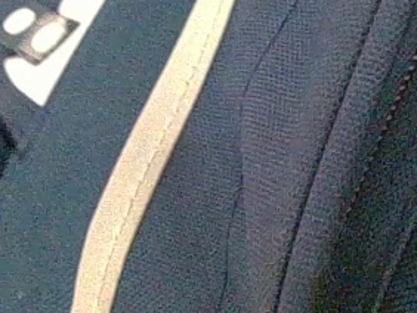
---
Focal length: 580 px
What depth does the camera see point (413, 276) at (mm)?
84 millimeters
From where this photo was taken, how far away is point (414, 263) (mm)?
84 millimeters
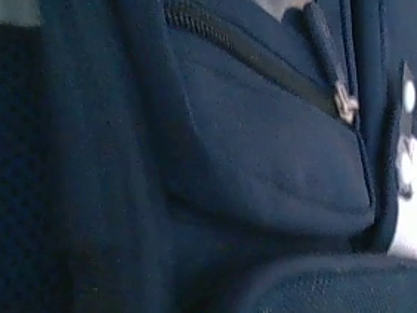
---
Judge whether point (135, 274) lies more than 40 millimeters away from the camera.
yes
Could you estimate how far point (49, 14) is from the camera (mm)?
109 millimeters
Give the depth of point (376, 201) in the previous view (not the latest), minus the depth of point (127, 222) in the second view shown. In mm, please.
-21 millimeters
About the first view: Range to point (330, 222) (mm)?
78 millimeters
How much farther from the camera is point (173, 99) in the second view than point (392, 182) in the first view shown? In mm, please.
31 millimeters
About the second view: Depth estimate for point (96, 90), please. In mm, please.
109 millimeters
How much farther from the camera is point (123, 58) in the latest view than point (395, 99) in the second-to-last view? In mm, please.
32 millimeters
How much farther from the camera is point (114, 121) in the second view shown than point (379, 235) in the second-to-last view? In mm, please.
24 millimeters
